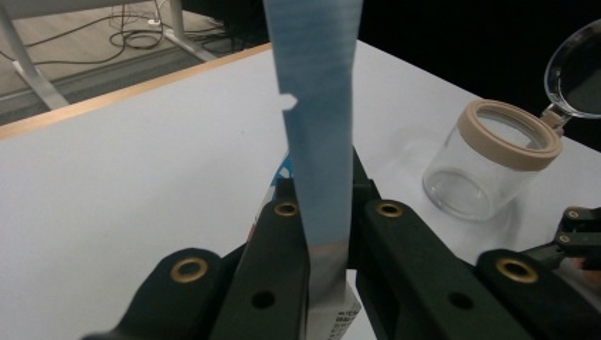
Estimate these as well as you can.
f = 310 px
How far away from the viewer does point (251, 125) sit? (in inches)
14.0 in
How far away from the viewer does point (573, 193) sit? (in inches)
14.2 in
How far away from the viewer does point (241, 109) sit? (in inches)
14.8 in
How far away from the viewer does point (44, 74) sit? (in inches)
57.2 in
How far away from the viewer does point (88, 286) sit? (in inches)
8.1 in
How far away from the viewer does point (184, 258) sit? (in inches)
2.5 in
